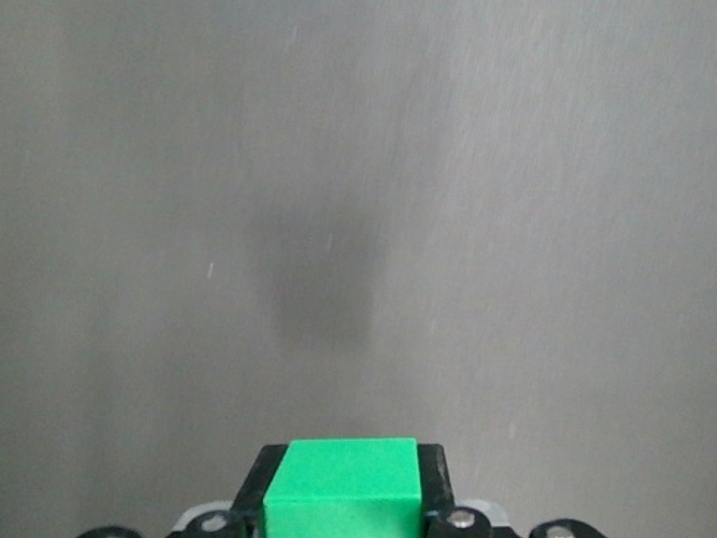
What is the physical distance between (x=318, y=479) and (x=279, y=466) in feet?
0.05

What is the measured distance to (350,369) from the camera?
0.739ft

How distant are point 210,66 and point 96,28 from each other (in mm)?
44

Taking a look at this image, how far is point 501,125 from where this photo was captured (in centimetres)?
21.7

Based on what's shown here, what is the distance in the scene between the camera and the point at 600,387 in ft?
0.73

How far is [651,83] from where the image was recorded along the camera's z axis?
8.50 inches

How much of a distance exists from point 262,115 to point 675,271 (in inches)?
6.79

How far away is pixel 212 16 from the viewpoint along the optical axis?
0.708 feet

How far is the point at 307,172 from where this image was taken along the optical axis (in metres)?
0.22

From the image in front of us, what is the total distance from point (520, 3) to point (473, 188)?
0.235 feet

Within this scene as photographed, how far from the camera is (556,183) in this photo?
0.22 metres

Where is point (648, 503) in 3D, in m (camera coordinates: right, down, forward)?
(0.121, 0.098, 0.227)

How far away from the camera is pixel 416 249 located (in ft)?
0.72

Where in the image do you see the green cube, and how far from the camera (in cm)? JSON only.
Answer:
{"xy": [341, 516], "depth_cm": 12.1}

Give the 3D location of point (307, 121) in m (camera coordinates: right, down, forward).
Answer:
(-0.019, -0.056, 0.218)
